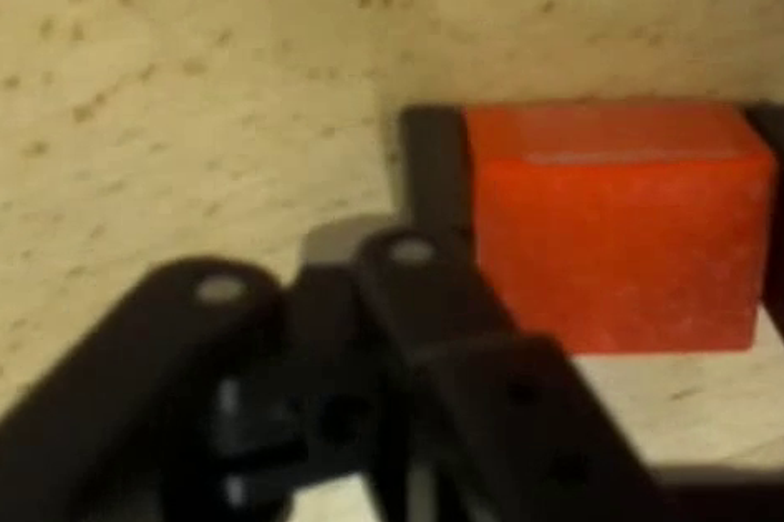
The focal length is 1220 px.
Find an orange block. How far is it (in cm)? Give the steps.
Position in the image: (624, 188)
Endpoints: (620, 101), (620, 352)
Size in pixels = 352 - 101 = 251 px
Physical size ~ 3.2 cm
Distance = focal length * physical size / size in pixels = 1220 * 3.2 / 251 = 15.6 cm
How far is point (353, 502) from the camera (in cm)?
18.5
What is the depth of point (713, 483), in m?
0.093
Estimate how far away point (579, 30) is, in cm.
15.7
